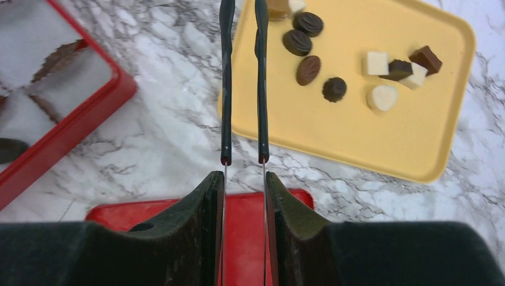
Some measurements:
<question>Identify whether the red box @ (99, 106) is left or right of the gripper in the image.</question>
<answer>left</answer>
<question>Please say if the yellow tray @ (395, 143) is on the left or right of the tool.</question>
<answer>right</answer>
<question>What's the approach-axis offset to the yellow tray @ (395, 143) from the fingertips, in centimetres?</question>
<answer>13.3 centimetres</answer>
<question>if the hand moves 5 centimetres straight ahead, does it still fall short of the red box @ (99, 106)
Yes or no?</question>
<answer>yes</answer>
